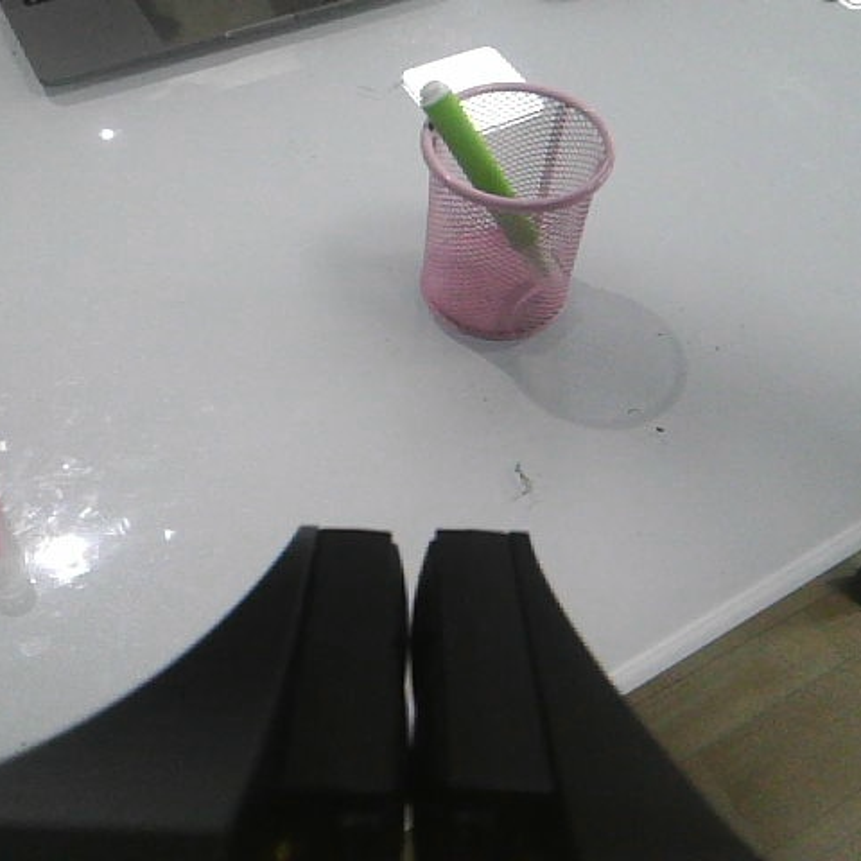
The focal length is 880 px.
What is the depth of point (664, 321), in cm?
47.4
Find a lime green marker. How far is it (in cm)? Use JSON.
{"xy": [456, 130], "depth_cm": 40.3}
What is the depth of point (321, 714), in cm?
8.0
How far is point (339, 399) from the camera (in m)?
0.44
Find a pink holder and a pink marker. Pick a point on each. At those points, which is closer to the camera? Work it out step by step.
Pink holder: at (499, 291), depth ≈ 43.3 cm
Pink marker: at (2, 565), depth ≈ 38.2 cm
Depths: 38.2 < 43.3
Closer: pink marker
